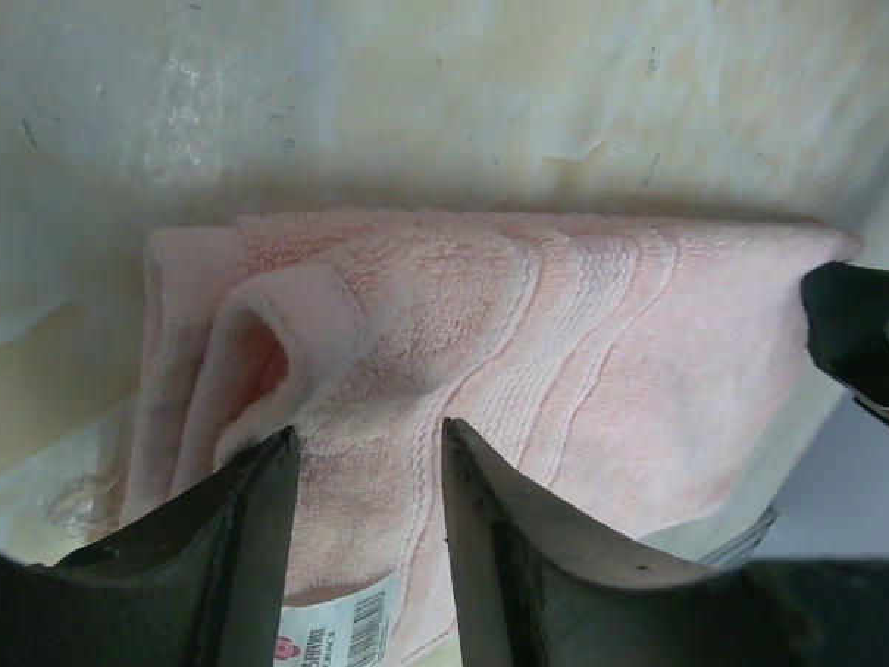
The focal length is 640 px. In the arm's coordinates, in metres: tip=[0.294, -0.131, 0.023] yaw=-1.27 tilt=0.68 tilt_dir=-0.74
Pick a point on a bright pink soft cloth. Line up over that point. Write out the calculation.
Bright pink soft cloth: at (589, 331)
Spot straight below the gripper: (362, 432)
Offset right in the picture ~ 0.086 m
Offset up in the picture ~ 0.000 m
Picture right, in the arm's axes = (cos(yaw), sin(yaw)) = (cos(-1.27), sin(-1.27)) = (0.296, -0.955)
Picture up, in the arm's axes = (-sin(yaw), cos(yaw)) = (0.955, 0.296)
Move = offset right * picture right + offset up * picture up = 0.086 * (0.296, -0.955) + 0.000 * (0.955, 0.296) = (0.025, -0.082) m
New position = tip + move = (0.294, -0.131) + (0.025, -0.082) = (0.319, -0.213) m
Distance to move = sqrt(0.025**2 + (-0.082)**2) = 0.086 m
Lined up before the move (within 0.02 m)? 0.086 >= 0.02, so no
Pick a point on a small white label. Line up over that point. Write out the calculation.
Small white label: at (334, 632)
Spot straight below the gripper: (362, 432)
Offset right in the picture ~ -0.011 m
Offset up in the picture ~ -0.065 m
Picture right, in the arm's axes = (cos(yaw), sin(yaw)) = (cos(-1.27), sin(-1.27)) = (0.296, -0.955)
Picture up, in the arm's axes = (-sin(yaw), cos(yaw)) = (0.955, 0.296)
Move = offset right * picture right + offset up * picture up = -0.011 * (0.296, -0.955) + (-0.065) * (0.955, 0.296) = (-0.065, -0.009) m
New position = tip + move = (0.294, -0.131) + (-0.065, -0.009) = (0.229, -0.140) m
Distance to move = sqrt((-0.065)**2 + (-0.009)**2) = 0.066 m
Lined up before the move (within 0.02 m)? 0.066 >= 0.02, so no
